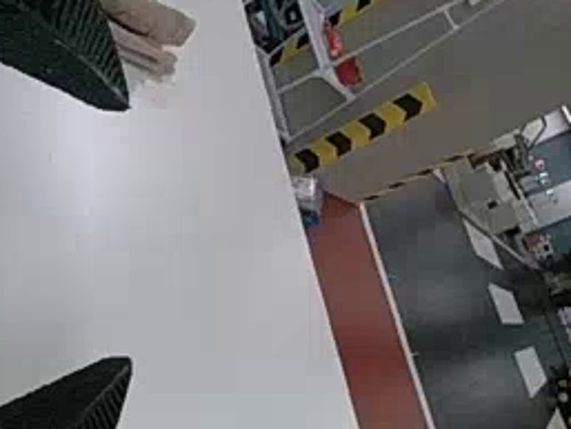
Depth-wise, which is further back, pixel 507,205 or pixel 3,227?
Pixel 507,205.
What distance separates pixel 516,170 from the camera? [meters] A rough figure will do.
10.45 metres.
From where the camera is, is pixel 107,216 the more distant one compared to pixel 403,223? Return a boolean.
False
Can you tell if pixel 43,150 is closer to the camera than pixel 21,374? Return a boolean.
False
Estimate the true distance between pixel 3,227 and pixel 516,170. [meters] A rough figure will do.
11.53 metres.
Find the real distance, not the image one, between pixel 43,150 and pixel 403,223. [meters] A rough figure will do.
3.83 metres.
